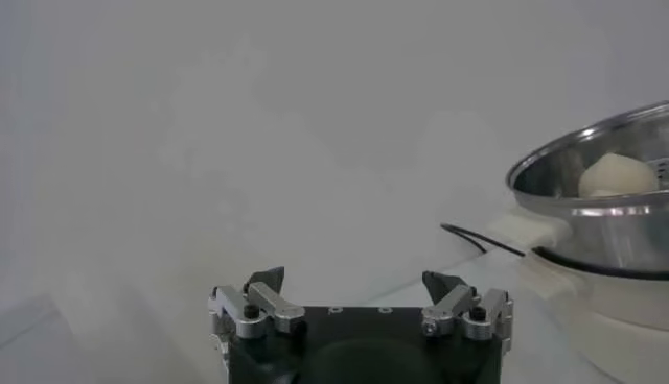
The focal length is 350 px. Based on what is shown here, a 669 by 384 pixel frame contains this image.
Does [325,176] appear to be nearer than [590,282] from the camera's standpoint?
No

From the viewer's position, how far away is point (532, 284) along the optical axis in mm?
348

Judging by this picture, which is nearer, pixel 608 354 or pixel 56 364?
pixel 608 354

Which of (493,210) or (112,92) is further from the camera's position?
(493,210)

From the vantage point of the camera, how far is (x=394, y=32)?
23.41 inches

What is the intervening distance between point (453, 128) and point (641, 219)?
40.0 centimetres

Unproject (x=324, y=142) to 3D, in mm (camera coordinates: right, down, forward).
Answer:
(-18, -98, 611)

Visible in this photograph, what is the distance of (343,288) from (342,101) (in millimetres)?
348

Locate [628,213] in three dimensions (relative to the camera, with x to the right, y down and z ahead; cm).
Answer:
(22.7, 1.2, 26.4)

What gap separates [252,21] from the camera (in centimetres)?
56.5

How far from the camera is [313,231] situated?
637 mm

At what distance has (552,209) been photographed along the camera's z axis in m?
0.315

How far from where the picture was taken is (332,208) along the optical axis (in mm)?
633

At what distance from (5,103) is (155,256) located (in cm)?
32.8

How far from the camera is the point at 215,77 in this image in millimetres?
571

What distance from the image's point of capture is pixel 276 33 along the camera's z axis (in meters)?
0.572

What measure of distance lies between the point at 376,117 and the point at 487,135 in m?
0.214
